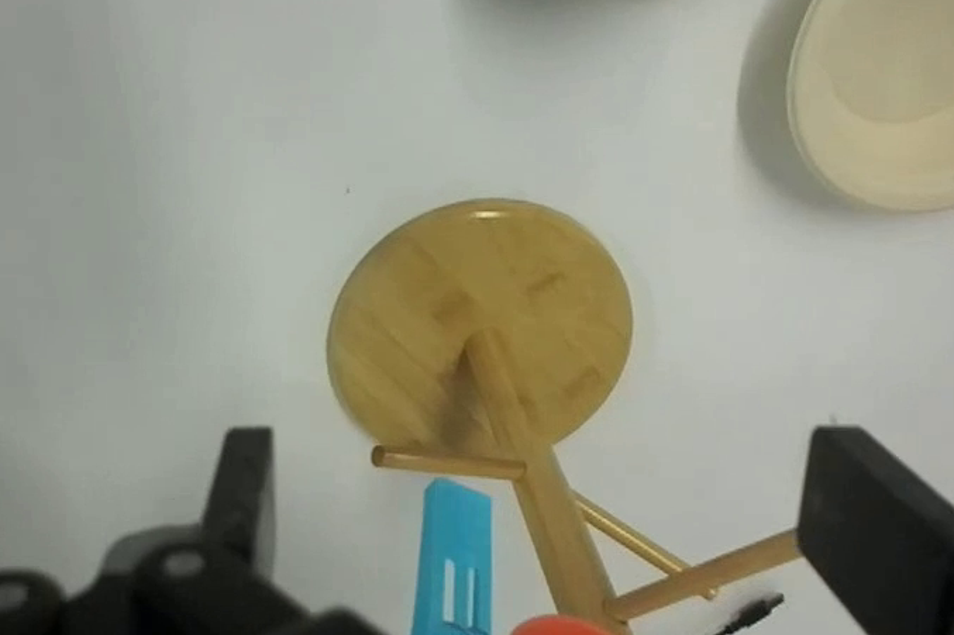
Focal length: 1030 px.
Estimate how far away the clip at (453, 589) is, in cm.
30.2
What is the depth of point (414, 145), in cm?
51.5
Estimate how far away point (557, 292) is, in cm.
55.2
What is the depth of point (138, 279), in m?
0.54
